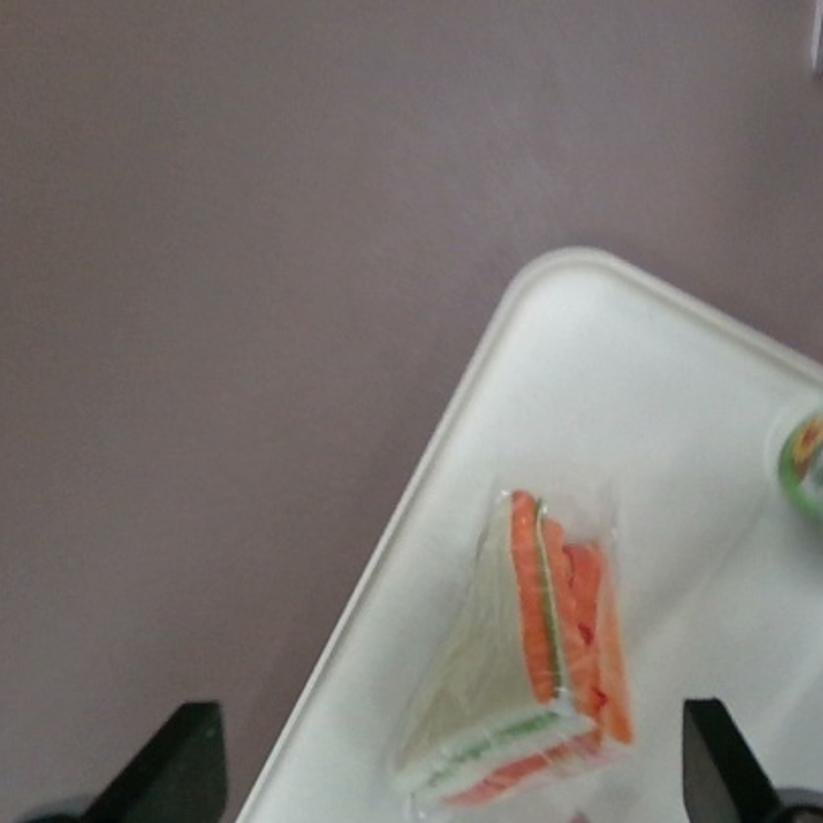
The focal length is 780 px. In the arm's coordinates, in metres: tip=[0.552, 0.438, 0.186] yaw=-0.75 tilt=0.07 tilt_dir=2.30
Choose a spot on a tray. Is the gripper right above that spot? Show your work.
Tray: at (440, 477)
Going straight down, the gripper lands at: (519, 510)
Gap right in the image ~ -0.036 m
Gap up in the image ~ 0.012 m
Image right, in the arm's axes = (cos(yaw), sin(yaw)) = (cos(-0.75), sin(-0.75)) = (0.732, -0.682)
Image up, in the arm's axes = (-sin(yaw), cos(yaw)) = (0.682, 0.732)
Move = gap right * image right + gap up * image up = -0.036 * (0.732, -0.682) + 0.012 * (0.682, 0.732) = (-0.018, 0.033) m
Target = tip + move = (0.552, 0.438) + (-0.018, 0.033) = (0.534, 0.471) m
Length of the move = sqrt((-0.018)**2 + 0.033**2) = 0.038 m
Lined up (within 0.02 m)? 0.038 >= 0.02, so no
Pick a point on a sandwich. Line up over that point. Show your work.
Sandwich: at (534, 663)
Going straight down, the gripper lands at: (519, 510)
Gap right in the image ~ 0.010 m
Gap up in the image ~ -0.034 m
Image right, in the arm's axes = (cos(yaw), sin(yaw)) = (cos(-0.75), sin(-0.75)) = (0.732, -0.682)
Image up, in the arm's axes = (-sin(yaw), cos(yaw)) = (0.682, 0.732)
Move = gap right * image right + gap up * image up = 0.010 * (0.732, -0.682) + (-0.034) * (0.682, 0.732) = (-0.016, -0.032) m
Target = tip + move = (0.552, 0.438) + (-0.016, -0.032) = (0.536, 0.406) m
Length of the move = sqrt((-0.016)**2 + (-0.032)**2) = 0.036 m
Already lined up (within 0.02 m)? 0.036 >= 0.02, so no
